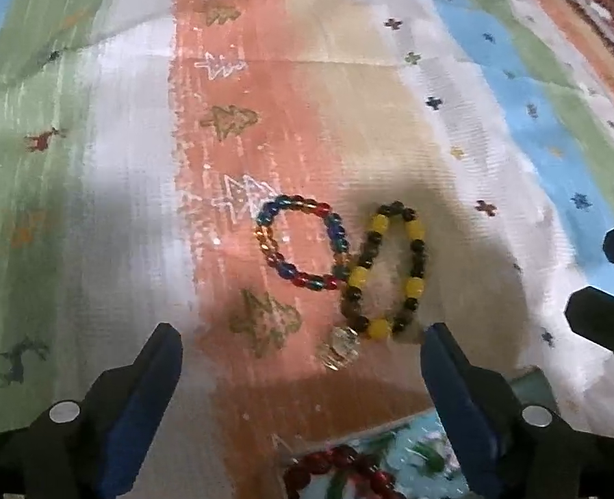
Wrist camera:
How far is the striped bedspread located at (20, 186) from me, looking through this camera? No need to be exact.
0.23m
Tell me: the point at (349, 188) or the small gold charm located at (339, 348), which is nearer the camera?
The small gold charm located at (339, 348)
distance the small gold charm located at (339, 348) and the striped bedspread located at (20, 186)
No need to be exact.
0.23m
what is distance between the point at (391, 232) and the point at (170, 136)
No need to be exact.
0.17m
Compute the depth of the point at (391, 232) in camera coordinates. No need to be exact.
0.28m
So how far is the point at (240, 328) from the point at (456, 413)? No need to be exact.
0.16m
Tell me the distance from the viewpoint to the point at (129, 176). No need to be exact.
0.25m
Report the depth value at the point at (456, 413). No need to be exact.
0.09m
